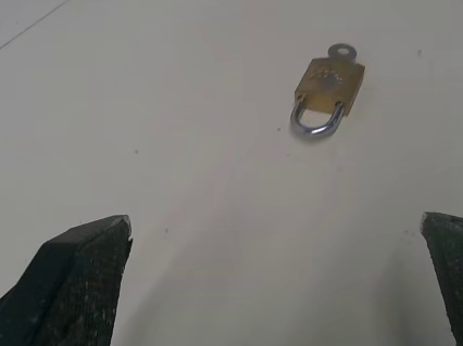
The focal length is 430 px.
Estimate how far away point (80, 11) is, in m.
0.27
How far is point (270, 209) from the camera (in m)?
0.15
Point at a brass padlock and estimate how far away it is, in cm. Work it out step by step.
Location: (333, 79)
Opposite edges: (302, 79), (352, 104)
Size in pixels = √((352 − 302)² + (104 − 79)²) = 56 px
Physical size ≈ 2.3 cm
Distance from the camera = focal length × physical size ÷ size in pixels = 430 × 2.3 ÷ 56 = 17.7 cm
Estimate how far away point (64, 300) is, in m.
0.07
